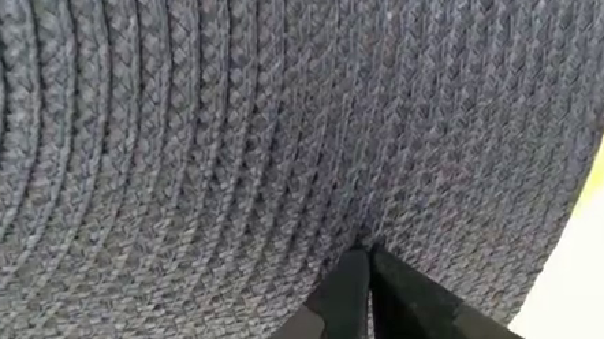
> How long would a straight line from the spot at column 152, row 138 to the spot at column 234, row 60 be? Report lengths in centimeters. Tell me briefly.
Looks like 2.0 cm.
> Please estimate how far the spot at column 496, row 111 lies from the spot at column 403, row 182. Report lengths in centimeters. Tell me briefly.
Estimated: 2.6 cm.
> What's the z-distance of the spot at column 496, row 111 from the camera? Report lengths in centimeters. Tell me briefly.
Approximately 9.5 cm.
